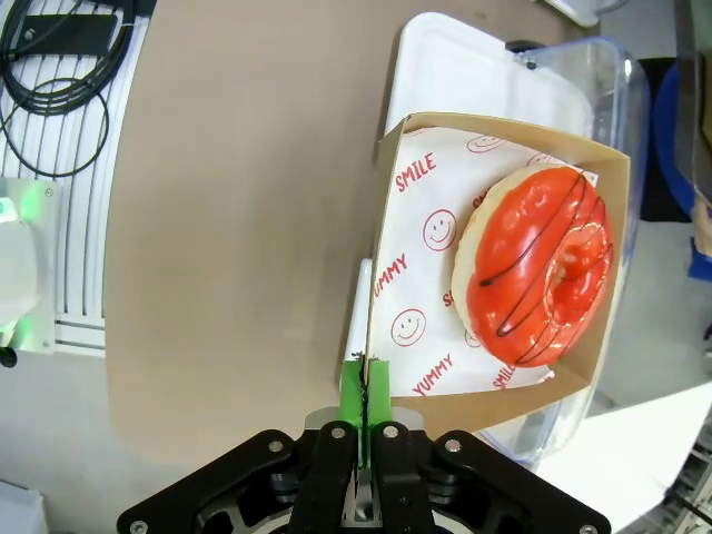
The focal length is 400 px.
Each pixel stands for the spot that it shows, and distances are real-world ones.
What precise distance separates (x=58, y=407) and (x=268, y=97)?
1.37m

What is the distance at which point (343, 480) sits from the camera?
0.08 metres

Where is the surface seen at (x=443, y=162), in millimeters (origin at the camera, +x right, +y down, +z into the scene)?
(34, -44, 150)

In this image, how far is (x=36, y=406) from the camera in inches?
41.52

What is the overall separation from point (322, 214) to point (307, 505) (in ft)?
1.14

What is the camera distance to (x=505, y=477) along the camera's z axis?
8.3 centimetres

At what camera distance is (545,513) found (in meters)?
0.07

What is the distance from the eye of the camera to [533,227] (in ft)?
0.46

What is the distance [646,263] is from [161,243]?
7.813ft

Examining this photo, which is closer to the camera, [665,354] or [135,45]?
[135,45]

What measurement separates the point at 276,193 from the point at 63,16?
0.40m

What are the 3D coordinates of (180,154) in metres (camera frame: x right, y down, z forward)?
(-0.165, -0.114, 0.341)

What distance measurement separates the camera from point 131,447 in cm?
38.4

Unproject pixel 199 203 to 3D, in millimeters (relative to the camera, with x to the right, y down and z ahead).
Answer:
(-149, -69, 358)

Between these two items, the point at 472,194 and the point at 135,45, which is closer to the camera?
the point at 472,194

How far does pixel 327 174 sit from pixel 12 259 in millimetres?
384

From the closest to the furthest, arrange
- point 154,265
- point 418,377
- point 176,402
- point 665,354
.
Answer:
1. point 418,377
2. point 154,265
3. point 176,402
4. point 665,354

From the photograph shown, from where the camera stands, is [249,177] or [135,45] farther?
[135,45]

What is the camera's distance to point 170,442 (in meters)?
0.40

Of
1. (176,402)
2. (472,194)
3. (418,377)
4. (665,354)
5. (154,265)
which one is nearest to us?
(472,194)

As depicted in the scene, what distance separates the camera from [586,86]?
0.34m

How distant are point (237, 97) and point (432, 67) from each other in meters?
0.21

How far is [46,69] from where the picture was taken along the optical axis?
364 mm
